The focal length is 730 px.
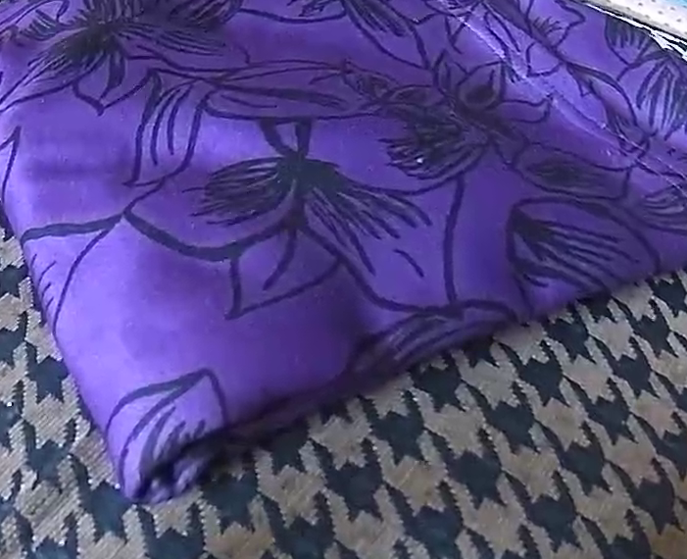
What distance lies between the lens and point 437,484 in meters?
0.19

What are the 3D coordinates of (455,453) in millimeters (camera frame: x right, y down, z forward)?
(32, 48, 198)

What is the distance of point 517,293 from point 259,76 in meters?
0.12

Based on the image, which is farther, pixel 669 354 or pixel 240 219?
pixel 669 354

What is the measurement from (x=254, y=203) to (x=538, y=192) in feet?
0.29

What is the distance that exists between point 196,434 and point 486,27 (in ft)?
0.72

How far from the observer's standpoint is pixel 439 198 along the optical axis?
0.21 m

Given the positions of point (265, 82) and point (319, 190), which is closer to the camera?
point (319, 190)

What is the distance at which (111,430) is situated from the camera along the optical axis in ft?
0.57

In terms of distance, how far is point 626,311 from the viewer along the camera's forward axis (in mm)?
245

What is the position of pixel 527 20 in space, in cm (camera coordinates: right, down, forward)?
(8.7, -12.5, 32.5)

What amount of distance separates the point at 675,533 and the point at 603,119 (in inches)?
6.42

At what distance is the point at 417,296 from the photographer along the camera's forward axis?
7.83 inches

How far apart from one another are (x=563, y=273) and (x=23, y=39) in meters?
0.22

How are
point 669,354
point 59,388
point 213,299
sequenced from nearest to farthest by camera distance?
point 213,299, point 59,388, point 669,354

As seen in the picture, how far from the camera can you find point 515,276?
0.21 meters

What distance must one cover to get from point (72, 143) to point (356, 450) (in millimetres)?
134

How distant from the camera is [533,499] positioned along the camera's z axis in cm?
18.8

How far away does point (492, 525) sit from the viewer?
0.18 m

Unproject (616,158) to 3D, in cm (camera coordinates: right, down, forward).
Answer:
(10.1, -4.8, 25.8)

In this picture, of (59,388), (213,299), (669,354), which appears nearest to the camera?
(213,299)

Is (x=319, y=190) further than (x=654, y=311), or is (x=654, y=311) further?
(x=654, y=311)

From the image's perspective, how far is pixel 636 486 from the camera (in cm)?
19.3
